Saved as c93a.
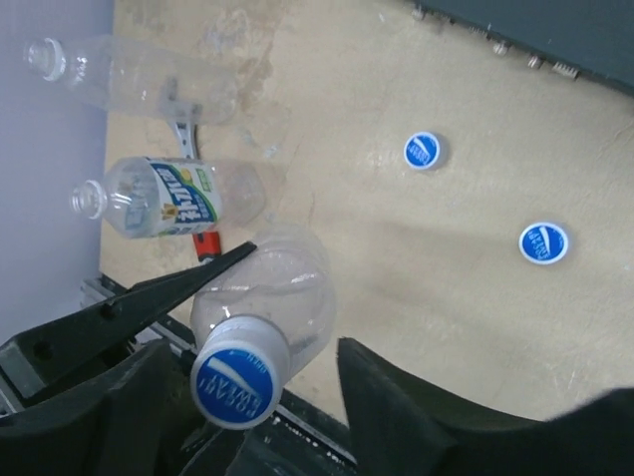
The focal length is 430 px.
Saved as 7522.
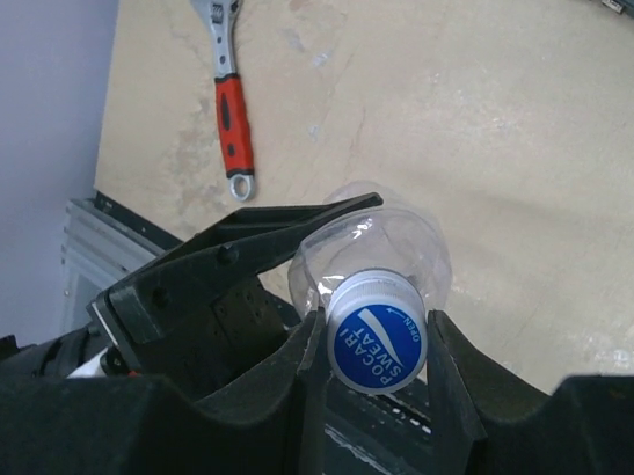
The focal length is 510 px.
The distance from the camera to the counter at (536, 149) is fifteen inches.
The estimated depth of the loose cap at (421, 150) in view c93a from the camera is thirteen inches.
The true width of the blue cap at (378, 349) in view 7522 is one inch.
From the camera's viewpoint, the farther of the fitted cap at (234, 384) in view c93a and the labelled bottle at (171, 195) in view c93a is the labelled bottle.
